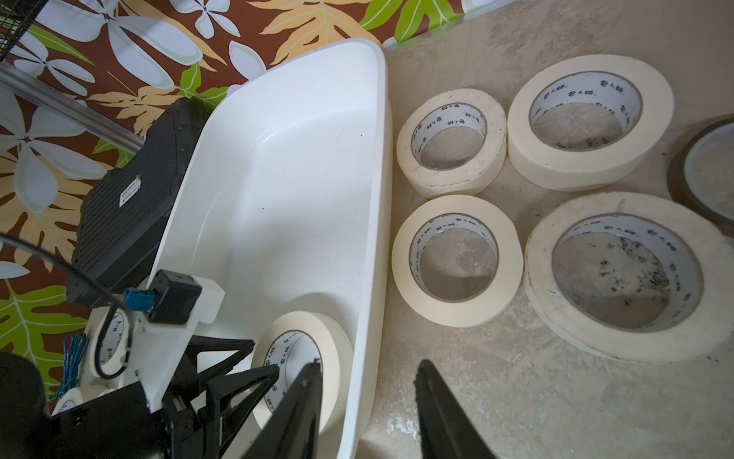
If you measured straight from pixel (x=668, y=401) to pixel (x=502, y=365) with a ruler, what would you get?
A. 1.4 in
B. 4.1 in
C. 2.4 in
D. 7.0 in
B
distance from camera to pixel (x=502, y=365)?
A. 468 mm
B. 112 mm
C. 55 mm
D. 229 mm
D
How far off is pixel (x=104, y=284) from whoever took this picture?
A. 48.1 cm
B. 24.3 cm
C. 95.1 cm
A
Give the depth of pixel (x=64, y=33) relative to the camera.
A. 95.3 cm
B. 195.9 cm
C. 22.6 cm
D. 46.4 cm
D
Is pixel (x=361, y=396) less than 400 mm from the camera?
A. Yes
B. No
A
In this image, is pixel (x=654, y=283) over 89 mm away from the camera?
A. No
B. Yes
B
